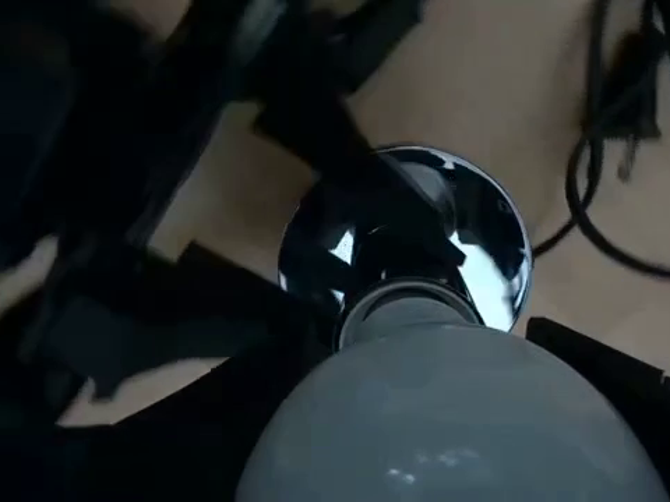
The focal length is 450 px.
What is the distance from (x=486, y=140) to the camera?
166 mm

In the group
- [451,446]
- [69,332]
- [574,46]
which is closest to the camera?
[451,446]

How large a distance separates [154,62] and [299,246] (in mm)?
81

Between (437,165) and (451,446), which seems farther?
(437,165)

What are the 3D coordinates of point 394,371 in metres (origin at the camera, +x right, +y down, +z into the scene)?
(0.008, 0.016, 0.060)

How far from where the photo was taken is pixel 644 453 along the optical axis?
0.184ft

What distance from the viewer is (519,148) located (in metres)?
0.165

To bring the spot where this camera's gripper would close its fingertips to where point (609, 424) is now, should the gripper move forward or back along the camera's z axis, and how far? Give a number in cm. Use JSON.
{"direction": "back", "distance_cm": 5.2}

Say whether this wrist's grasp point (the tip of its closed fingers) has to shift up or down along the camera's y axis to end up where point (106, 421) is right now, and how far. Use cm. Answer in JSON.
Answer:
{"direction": "down", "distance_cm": 6.1}

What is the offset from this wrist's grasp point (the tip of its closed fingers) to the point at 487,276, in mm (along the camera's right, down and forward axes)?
(35, -9, 56)

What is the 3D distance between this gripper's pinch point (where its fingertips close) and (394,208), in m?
0.062

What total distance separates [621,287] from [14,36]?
20.3 centimetres

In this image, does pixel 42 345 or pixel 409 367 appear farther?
pixel 42 345

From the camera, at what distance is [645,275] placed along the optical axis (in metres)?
0.174

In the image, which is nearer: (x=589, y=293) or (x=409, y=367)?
(x=409, y=367)

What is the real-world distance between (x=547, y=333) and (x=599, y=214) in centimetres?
10.2

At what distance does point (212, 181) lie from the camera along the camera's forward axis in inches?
7.16

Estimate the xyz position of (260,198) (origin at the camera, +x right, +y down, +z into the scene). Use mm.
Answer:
(-29, -21, 182)

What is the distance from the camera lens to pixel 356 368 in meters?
0.063

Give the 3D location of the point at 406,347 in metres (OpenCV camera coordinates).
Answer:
(0.010, 0.014, 0.063)

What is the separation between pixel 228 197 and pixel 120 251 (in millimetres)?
75

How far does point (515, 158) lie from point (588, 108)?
3.1cm

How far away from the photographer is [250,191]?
181 mm

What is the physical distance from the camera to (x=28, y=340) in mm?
107

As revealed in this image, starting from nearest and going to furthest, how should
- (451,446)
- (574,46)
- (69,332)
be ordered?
(451,446) < (69,332) < (574,46)

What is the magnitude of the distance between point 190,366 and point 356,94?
0.137m

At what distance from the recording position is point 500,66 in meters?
0.158
